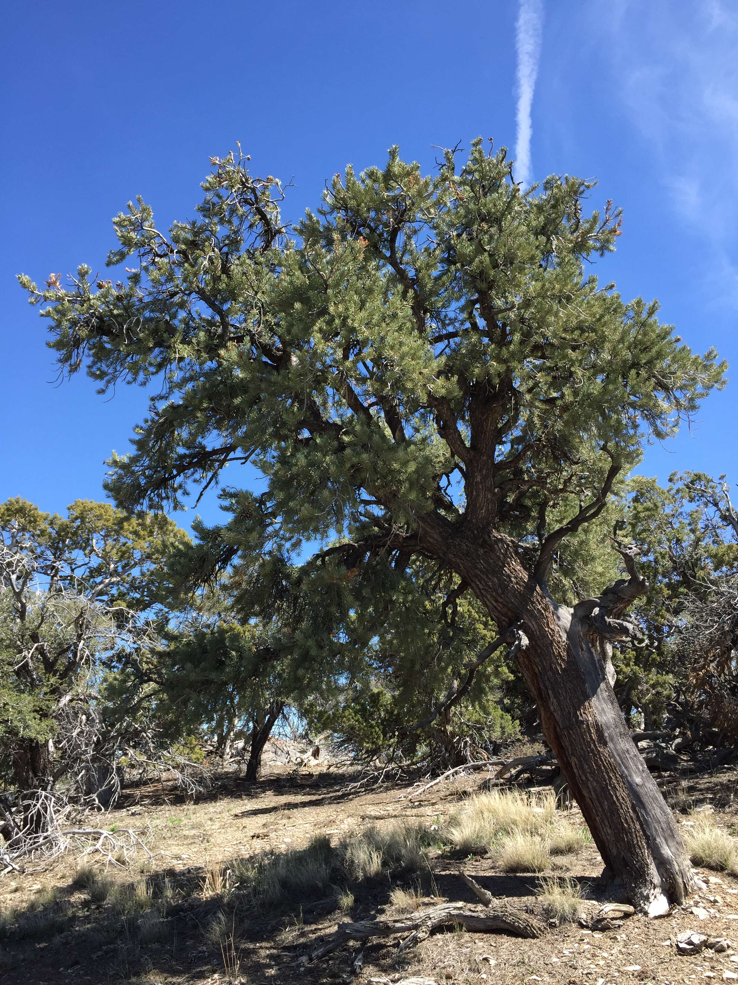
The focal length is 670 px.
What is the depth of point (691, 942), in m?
5.141
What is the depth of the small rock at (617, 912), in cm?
571.1
